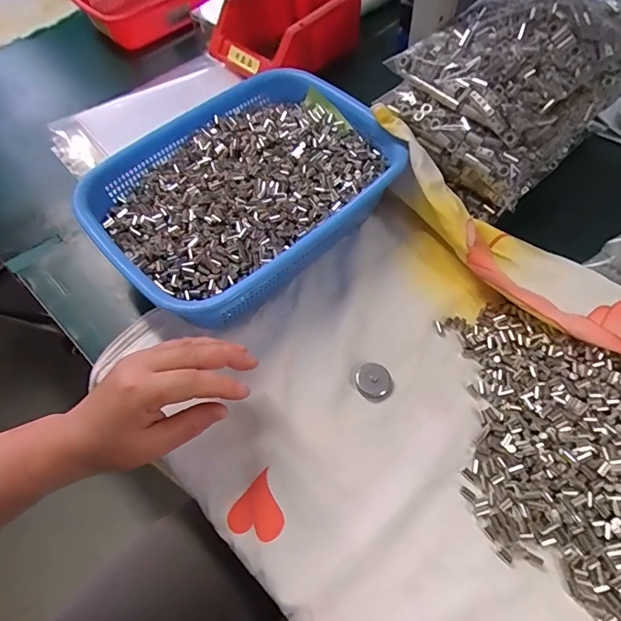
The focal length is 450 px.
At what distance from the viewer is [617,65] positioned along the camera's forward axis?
41.9cm

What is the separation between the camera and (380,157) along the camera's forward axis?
0.456m

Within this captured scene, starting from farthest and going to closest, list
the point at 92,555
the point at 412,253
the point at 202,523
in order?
the point at 92,555 > the point at 202,523 > the point at 412,253

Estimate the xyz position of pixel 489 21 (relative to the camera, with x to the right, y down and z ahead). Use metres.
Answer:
(0.162, -0.261, 0.409)

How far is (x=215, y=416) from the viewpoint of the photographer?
0.308 metres

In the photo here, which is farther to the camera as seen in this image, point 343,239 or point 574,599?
point 343,239

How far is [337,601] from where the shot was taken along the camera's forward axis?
313mm

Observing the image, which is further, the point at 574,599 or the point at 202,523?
the point at 202,523

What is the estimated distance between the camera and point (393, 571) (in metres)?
0.321

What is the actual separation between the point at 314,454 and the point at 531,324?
221 millimetres

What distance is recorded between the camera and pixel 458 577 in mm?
316

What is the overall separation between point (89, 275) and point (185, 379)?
0.233 metres

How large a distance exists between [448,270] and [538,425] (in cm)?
16.4

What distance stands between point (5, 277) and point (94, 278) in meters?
0.893

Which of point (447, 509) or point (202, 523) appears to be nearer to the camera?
point (447, 509)

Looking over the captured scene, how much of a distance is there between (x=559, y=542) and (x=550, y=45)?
1.315ft

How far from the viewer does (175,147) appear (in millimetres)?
466

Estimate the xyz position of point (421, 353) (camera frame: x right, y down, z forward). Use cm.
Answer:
(9.8, 3.8, 40.2)

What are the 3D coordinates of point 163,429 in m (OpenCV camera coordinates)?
(-0.097, 0.079, 0.300)

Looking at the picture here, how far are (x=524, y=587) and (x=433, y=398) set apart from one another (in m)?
0.144

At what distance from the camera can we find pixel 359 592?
315 mm

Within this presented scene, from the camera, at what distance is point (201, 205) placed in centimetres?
41.5

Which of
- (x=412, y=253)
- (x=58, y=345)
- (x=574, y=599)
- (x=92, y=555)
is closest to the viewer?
(x=574, y=599)
